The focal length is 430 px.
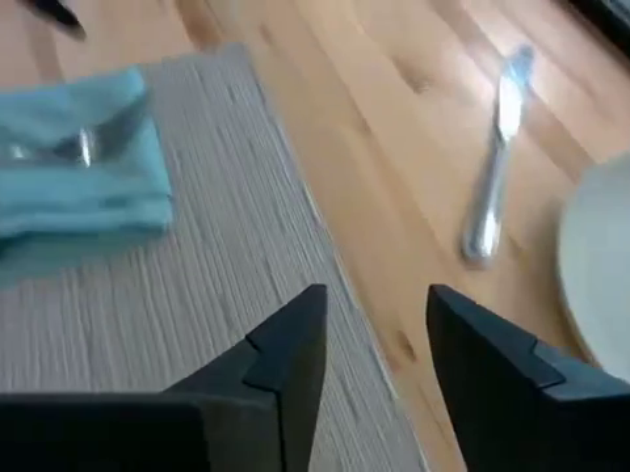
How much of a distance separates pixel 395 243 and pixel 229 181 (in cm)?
12.0

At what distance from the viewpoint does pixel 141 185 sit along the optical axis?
0.277m

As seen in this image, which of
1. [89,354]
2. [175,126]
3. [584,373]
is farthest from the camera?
[175,126]

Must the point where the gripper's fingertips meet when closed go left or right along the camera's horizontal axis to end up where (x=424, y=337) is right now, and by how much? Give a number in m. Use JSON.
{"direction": "right", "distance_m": 0.044}

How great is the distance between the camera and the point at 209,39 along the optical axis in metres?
0.368

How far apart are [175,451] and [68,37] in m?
0.411

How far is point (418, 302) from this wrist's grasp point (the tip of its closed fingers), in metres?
0.154

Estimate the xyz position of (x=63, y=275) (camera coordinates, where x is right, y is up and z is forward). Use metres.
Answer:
(-0.144, -0.023, 0.255)

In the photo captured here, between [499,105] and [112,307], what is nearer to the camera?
[112,307]

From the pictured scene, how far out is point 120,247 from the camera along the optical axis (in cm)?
26.4

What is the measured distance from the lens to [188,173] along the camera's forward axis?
0.298 meters

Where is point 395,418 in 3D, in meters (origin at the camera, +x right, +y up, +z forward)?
(0.043, -0.096, 0.220)

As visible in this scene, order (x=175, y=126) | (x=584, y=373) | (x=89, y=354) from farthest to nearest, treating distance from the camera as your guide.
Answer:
(x=175, y=126) → (x=89, y=354) → (x=584, y=373)

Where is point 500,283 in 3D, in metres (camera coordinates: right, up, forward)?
(0.118, -0.030, 0.260)

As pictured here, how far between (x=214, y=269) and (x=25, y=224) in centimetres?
10.5

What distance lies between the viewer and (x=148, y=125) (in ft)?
1.006

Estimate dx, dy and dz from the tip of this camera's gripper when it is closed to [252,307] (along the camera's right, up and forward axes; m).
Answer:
(-0.055, -0.022, 0.142)

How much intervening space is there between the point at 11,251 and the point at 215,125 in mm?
150

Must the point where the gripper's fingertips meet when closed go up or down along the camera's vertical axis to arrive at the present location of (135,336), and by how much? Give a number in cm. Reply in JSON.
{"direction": "down", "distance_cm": 3.6}

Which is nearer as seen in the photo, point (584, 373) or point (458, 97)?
point (584, 373)

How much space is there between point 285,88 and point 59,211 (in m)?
0.183

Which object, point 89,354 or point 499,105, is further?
point 499,105

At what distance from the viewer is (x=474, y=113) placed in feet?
1.104

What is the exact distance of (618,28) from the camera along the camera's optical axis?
14.49 inches

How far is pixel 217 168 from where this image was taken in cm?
30.0

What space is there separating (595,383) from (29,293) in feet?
0.908

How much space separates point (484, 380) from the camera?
70 millimetres
